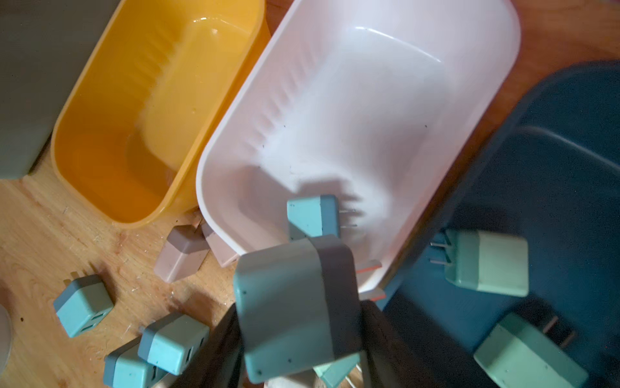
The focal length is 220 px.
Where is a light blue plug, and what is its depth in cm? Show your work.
Pixel: (295, 309)
Edge pixels: (238, 318), (358, 297)
Apparent size = sqrt((358 - 238)^2 + (318 - 297)^2) = 122 px
Actual size: about 4.4 cm
Distance from the camera = focal length * actual size / apparent size = 220 * 4.4 / 122 = 7.9 cm
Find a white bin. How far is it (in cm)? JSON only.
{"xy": [369, 101], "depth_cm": 21.9}
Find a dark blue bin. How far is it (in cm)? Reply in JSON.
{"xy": [553, 167], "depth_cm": 17.8}
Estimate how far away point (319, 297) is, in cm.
7.8
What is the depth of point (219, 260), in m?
0.211
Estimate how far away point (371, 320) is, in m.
0.080
